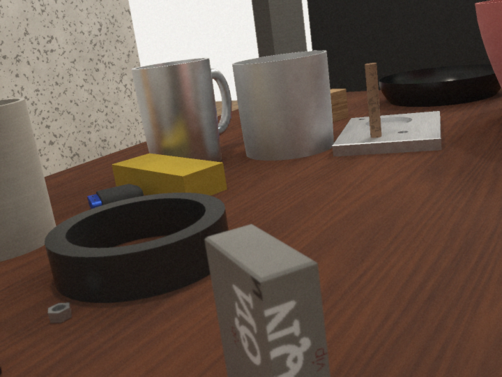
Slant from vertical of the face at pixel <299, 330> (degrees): 0°
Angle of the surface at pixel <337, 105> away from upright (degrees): 0°
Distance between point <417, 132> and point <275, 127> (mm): 121 millimeters
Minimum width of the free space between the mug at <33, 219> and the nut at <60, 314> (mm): 102 millimeters
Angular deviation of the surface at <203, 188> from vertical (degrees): 0°
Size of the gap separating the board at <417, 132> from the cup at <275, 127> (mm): 6 millimeters
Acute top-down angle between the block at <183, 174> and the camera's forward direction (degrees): 41°
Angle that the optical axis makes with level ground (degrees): 16°
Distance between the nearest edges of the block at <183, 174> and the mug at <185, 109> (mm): 9 millimeters
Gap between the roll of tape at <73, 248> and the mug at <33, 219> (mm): 40 millimeters
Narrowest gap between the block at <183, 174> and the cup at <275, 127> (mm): 74 millimeters
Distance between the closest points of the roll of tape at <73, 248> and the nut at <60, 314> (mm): 10 millimeters
